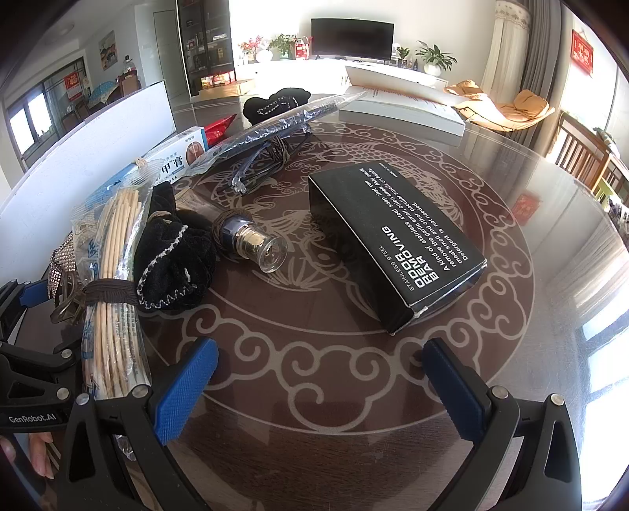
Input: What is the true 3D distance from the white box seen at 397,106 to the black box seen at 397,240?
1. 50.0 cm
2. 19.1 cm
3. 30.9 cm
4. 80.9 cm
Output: 3
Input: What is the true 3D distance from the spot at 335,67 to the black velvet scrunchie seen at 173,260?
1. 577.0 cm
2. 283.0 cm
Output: 2
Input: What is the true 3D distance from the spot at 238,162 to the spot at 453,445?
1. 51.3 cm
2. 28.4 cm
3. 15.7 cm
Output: 2
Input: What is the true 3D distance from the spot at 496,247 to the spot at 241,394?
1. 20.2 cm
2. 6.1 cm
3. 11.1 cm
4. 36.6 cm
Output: 1
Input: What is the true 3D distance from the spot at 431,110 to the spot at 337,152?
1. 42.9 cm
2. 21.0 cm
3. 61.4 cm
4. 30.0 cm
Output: 2
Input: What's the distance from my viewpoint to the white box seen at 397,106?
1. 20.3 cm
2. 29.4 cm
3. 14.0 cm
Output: 2
